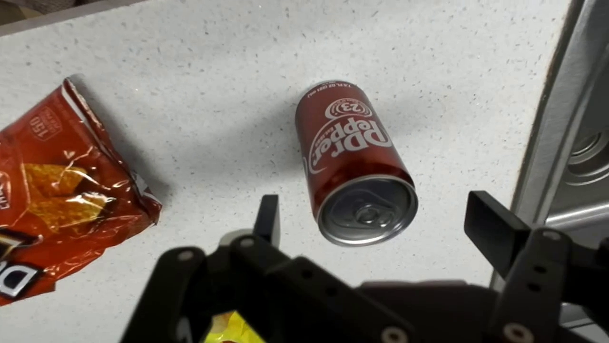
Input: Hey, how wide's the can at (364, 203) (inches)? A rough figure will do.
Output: approx. 2 in
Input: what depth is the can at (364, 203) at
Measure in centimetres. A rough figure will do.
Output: approx. 18 cm
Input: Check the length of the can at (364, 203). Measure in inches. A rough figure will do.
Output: approx. 4 in
